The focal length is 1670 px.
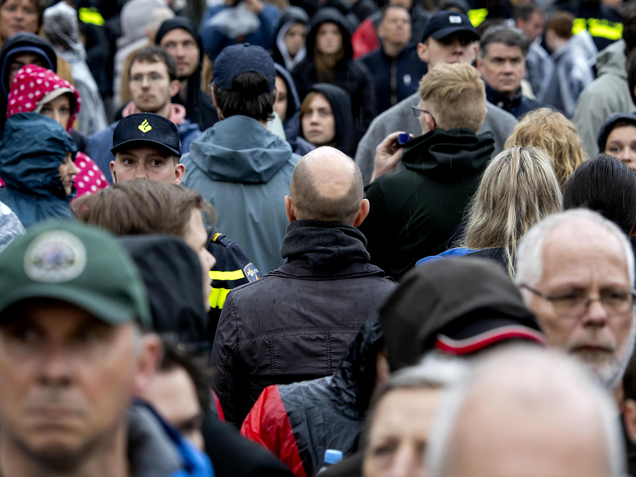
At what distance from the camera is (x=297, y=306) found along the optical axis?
6931mm

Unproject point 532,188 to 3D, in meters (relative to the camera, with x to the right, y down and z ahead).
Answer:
(0.98, -0.23, 7.58)

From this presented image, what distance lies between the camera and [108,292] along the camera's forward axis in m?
3.33

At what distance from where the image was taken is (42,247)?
3.32 meters

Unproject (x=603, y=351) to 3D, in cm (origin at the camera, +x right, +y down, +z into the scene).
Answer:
(87, 34, 506)

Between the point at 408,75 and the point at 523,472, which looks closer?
the point at 523,472

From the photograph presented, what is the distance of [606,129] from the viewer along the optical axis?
11141mm

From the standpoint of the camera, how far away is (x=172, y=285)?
436cm

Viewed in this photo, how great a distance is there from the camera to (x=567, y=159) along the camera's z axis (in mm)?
9817

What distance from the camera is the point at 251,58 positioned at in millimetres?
10324

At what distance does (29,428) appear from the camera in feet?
10.8

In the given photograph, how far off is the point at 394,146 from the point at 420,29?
1023 centimetres

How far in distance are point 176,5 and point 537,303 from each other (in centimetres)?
2079

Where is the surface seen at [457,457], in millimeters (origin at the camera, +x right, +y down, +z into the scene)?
(244, 383, 2910)

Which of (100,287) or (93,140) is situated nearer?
(100,287)

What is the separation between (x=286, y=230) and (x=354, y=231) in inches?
17.4

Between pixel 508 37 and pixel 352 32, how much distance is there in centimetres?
788

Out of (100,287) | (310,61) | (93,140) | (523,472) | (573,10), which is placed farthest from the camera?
(573,10)

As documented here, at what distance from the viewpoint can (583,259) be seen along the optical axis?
16.7 ft

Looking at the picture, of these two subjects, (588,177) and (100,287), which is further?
(588,177)

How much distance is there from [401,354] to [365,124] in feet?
41.3

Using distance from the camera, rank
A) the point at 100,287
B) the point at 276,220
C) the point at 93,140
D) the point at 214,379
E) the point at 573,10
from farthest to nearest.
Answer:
the point at 573,10 > the point at 93,140 > the point at 276,220 > the point at 214,379 > the point at 100,287

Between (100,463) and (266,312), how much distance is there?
3471mm
